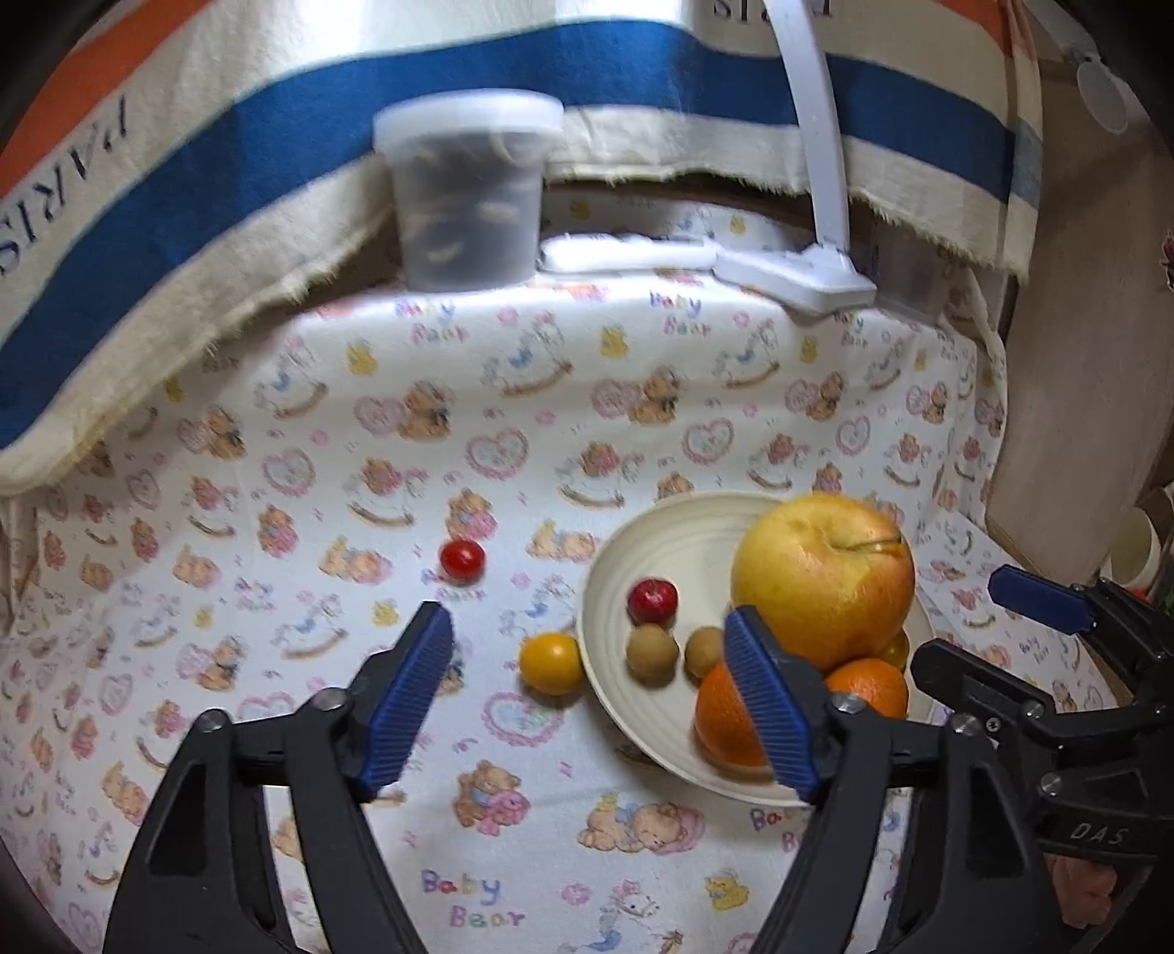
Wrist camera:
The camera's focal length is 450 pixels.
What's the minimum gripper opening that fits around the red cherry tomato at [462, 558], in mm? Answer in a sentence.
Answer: The red cherry tomato at [462, 558] is approximately 26 millimeters in width.
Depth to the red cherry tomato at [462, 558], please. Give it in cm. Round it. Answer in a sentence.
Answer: The z-distance from the camera to the red cherry tomato at [462, 558] is 24 centimeters.
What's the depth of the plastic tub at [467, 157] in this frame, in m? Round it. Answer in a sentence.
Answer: The estimated depth of the plastic tub at [467, 157] from the camera is 0.17 meters.
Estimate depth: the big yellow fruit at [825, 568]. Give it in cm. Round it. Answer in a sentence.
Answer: The big yellow fruit at [825, 568] is at a depth of 16 centimeters.
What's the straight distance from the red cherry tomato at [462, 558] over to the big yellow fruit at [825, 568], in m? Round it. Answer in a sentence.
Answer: A string stretched from the red cherry tomato at [462, 558] to the big yellow fruit at [825, 568] would measure 0.18 meters.
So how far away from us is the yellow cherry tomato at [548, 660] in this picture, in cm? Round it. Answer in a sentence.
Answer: In camera coordinates, the yellow cherry tomato at [548, 660] has a depth of 18 centimeters.
